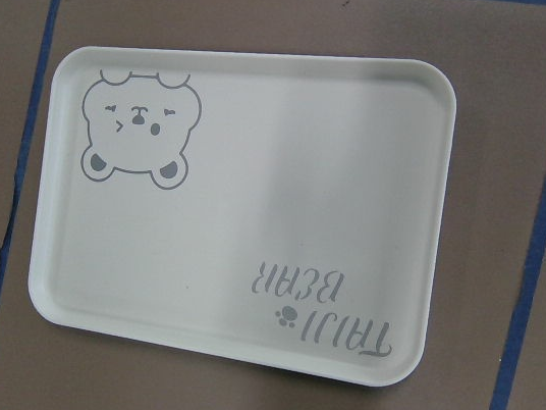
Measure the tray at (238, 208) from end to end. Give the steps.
Actual size ≈ 30.8 cm
Edges: (42, 176), (438, 229)
Size in the image = √((438 − 42)² + (229 − 176)²) = 400 px
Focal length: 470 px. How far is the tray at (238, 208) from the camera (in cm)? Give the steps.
Depth = focal length × actual size / size in the image = 470 × 30.8 / 400 = 36.2 cm
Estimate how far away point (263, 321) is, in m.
0.348
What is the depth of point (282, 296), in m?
0.345
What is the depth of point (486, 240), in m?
0.314
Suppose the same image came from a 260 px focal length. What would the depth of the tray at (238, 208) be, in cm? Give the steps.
Depth = focal length × actual size / size in the image = 260 × 30.8 / 400 = 20.0 cm
